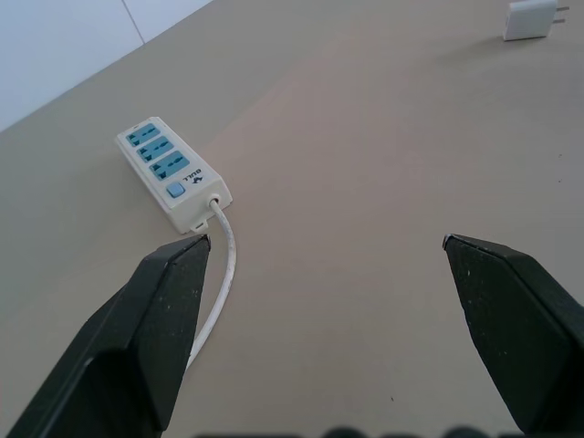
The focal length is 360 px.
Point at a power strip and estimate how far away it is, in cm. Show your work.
Position in the image: (181, 182)
Edge pixels: (149, 191), (198, 156)
Size in pixels = sqrt((198 - 149)**2 + (191 - 156)**2) = 60 px
Actual size ~ 5.4 cm
Depth = focal length * actual size / size in pixels = 360 * 5.4 / 60 = 32.4 cm
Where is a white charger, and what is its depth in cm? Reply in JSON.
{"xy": [530, 17], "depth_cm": 39.4}
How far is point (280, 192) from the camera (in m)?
0.347
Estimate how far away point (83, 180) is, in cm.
42.3
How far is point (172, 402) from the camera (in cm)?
7.4
